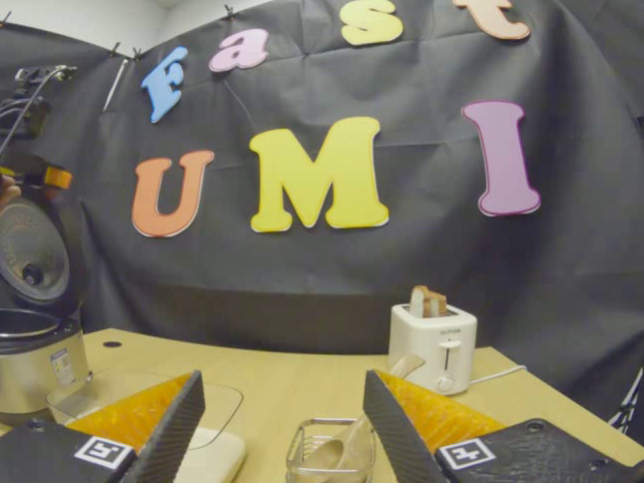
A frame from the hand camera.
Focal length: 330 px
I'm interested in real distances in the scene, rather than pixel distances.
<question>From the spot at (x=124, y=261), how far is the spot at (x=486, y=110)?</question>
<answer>Around 119.8 centimeters</answer>
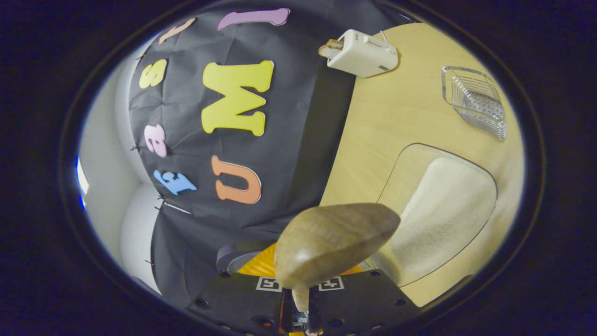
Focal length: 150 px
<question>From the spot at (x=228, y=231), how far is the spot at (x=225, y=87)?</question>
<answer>Around 105.8 centimeters</answer>
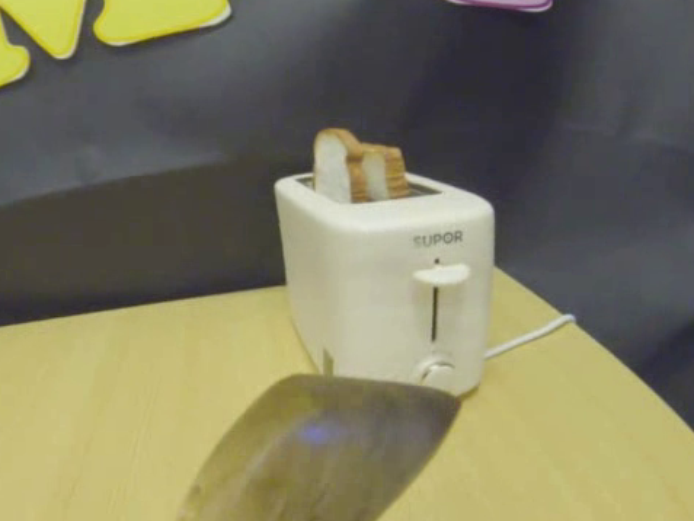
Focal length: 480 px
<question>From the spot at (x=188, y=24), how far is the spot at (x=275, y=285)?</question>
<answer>Around 35.6 centimeters</answer>
